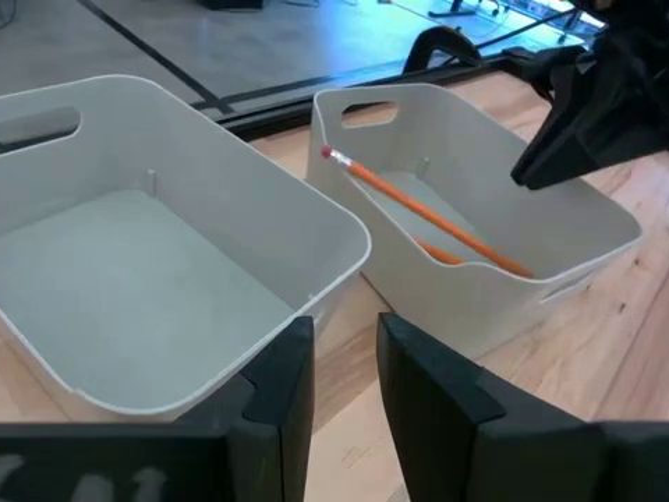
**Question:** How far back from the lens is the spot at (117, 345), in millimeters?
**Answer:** About 225 millimeters

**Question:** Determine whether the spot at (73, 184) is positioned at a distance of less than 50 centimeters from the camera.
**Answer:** Yes

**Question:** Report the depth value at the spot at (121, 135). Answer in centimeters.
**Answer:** About 27.8 centimeters

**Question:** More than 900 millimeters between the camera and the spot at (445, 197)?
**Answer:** No

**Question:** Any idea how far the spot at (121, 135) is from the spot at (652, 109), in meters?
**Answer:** About 0.305 meters

